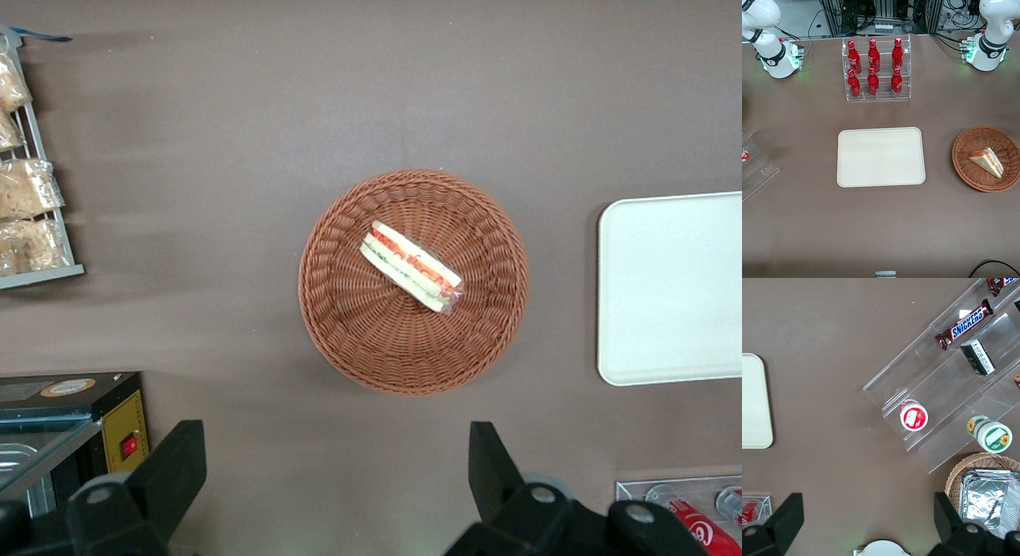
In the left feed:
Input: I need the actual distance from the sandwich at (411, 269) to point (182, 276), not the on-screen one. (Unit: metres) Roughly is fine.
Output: 0.33 metres or so.
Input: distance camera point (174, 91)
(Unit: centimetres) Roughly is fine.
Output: It's roughly 59 centimetres from the lens.
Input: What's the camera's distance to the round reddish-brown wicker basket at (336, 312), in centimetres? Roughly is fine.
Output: About 62 centimetres.
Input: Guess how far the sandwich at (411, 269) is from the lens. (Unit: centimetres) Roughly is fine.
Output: The depth is 52 centimetres.
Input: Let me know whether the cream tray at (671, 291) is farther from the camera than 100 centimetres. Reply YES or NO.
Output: NO.
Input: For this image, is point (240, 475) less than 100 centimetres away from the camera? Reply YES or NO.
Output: YES.
